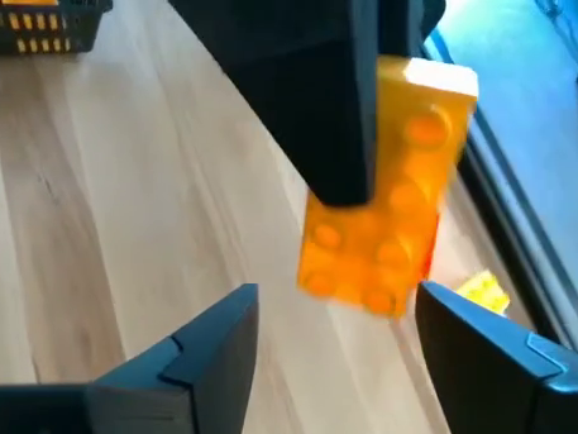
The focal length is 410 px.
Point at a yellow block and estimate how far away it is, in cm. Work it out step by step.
Location: (366, 248)
Opposite edges: (348, 301), (418, 58)
Size in pixels = sqrt((418 - 348)^2 + (301 - 58)^2) = 253 px
Actual size ≈ 6.1 cm
Depth = focal length * actual size / size in pixels = 410 * 6.1 / 253 = 9.9 cm
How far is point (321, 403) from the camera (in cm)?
26.9
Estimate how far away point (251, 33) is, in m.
0.074
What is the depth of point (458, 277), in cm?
35.3
